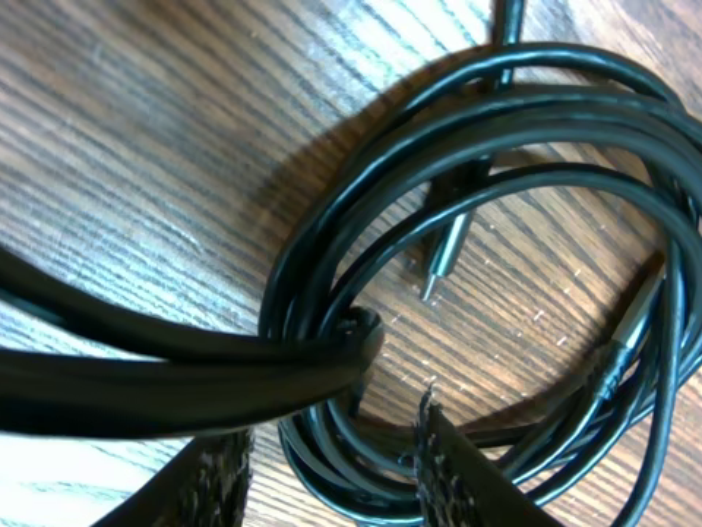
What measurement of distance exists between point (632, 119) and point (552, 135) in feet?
0.062

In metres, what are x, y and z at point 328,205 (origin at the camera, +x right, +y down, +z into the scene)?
(-0.004, -0.011, 0.093)

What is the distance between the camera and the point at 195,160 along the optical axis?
10.1cm

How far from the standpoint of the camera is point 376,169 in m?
0.092

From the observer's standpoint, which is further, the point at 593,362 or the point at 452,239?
the point at 593,362

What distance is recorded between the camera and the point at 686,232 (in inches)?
4.33

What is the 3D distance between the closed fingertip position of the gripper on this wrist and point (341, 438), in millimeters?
29

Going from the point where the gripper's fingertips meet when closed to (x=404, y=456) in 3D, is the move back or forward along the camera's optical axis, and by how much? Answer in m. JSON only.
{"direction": "forward", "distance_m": 0.035}

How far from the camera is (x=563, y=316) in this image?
0.135 m

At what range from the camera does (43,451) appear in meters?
0.121

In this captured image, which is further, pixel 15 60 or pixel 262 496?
pixel 262 496

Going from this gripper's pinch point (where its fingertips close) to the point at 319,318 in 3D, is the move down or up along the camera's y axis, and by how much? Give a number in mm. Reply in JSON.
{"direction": "up", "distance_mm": 22}

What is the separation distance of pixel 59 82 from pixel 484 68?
0.086 metres

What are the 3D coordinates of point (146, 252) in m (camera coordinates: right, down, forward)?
(-0.046, -0.002, 0.106)

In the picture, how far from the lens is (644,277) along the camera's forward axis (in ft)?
0.442

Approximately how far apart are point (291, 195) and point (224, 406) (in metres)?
0.064

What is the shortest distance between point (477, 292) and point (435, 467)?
59mm

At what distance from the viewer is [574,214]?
0.403ft

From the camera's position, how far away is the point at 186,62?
9.3 cm

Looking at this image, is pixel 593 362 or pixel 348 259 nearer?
pixel 348 259

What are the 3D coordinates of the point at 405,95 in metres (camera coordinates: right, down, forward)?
(0.012, -0.036, 0.102)

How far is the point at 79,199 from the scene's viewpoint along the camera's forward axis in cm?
9.9

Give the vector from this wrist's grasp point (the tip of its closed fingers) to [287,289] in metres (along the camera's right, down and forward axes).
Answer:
(-0.009, -0.029, 0.003)
